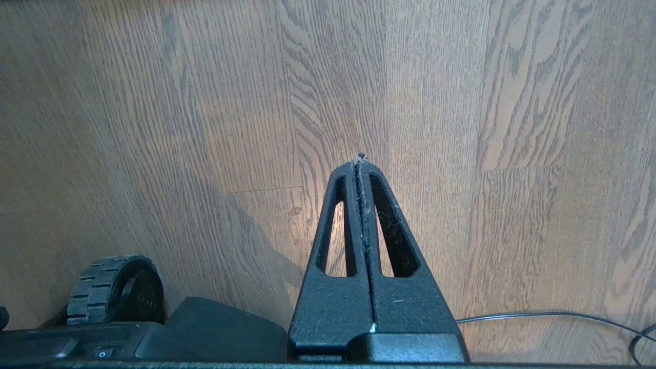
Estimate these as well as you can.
dist the surface at (x=620, y=189) to the surface at (x=56, y=234)? Report lengths in mm. Number only.
=> 849
The surface at (x=573, y=197) is how far from the camera? Report lengths in mm. Number only.
=> 477
Depth estimate for the surface at (x=512, y=98), please. Report lengths in mm. Number only.
=> 420
Could you estimate how far the surface at (x=620, y=189) is from the camera? Report lengths in mm. Number only.
=> 475
What's farther from the viewpoint: the surface at (x=16, y=223) or the surface at (x=26, y=93)?
=> surface at (x=16, y=223)
What's the distance from my viewpoint to the surface at (x=270, y=156)? Report lengths in mm. Number only.
=> 456
How far away from the viewer does the surface at (x=56, y=234) sit? Report lengths in mm. Number only.
=> 508
Find the distance between the surface at (x=573, y=197) and the surface at (x=270, y=156). Report lengths in mm. Number only.
=> 442
